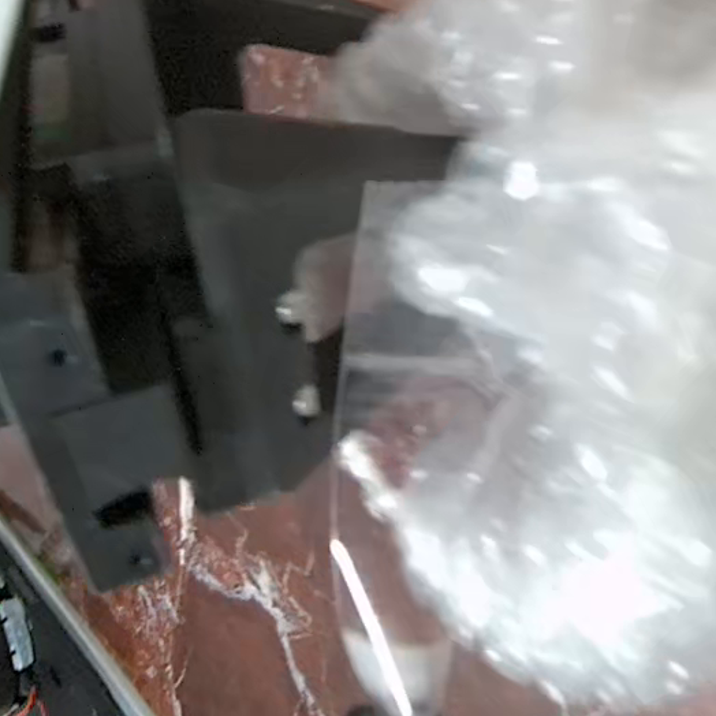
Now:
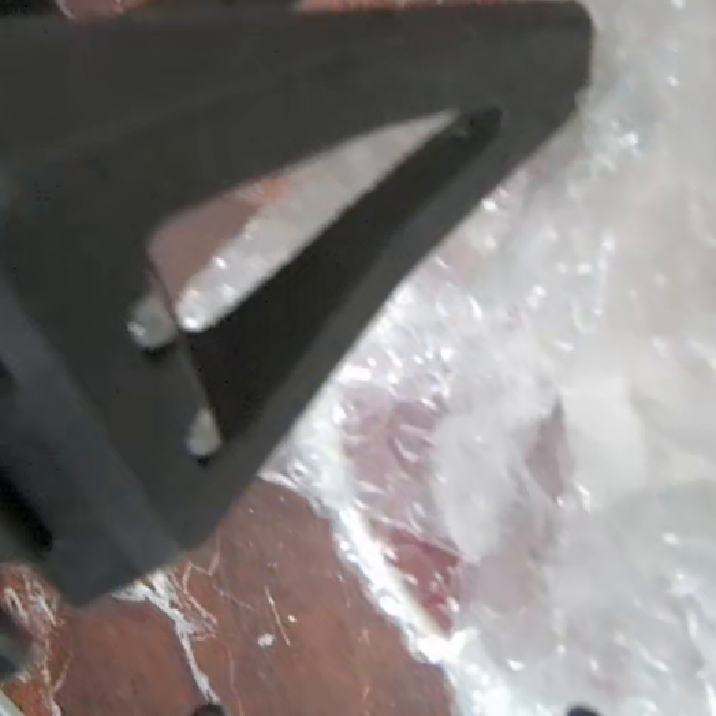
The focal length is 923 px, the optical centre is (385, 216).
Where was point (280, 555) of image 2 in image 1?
[364, 557]
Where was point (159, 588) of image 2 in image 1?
[264, 586]
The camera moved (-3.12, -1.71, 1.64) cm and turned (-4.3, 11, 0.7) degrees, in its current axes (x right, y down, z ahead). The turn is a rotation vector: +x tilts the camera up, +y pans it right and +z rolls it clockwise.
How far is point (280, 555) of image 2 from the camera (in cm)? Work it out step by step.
In image 1: (364, 557)
Lens distortion: small, but non-square pixels can throw off triangulation
Estimated depth ≈ 29.1 cm
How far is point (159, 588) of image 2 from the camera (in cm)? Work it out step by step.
In image 1: (264, 586)
Lens distortion: small, but non-square pixels can throw off triangulation
Estimated depth ≈ 32.9 cm
